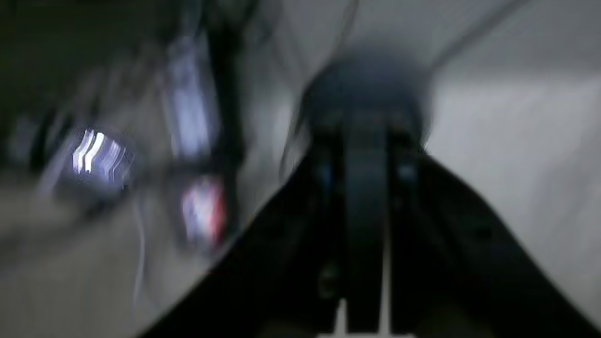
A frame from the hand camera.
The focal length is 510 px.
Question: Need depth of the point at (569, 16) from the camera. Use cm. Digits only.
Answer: 79.2

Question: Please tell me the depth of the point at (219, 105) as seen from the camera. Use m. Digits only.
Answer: 0.798

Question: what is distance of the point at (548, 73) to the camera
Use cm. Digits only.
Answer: 82.8

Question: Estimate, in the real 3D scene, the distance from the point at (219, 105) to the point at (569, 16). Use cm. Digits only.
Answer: 58.2

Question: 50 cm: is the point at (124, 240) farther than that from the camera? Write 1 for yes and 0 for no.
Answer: 1

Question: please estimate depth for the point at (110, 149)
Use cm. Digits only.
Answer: 88.5

